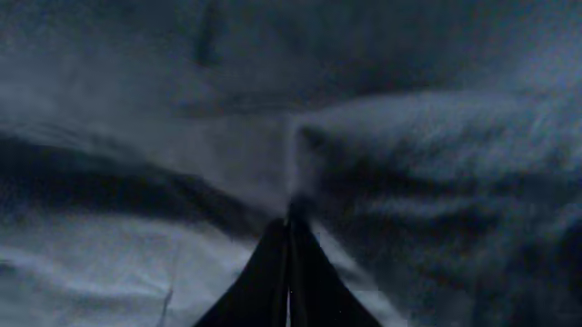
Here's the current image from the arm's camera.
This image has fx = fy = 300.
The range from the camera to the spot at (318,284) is 62 mm.
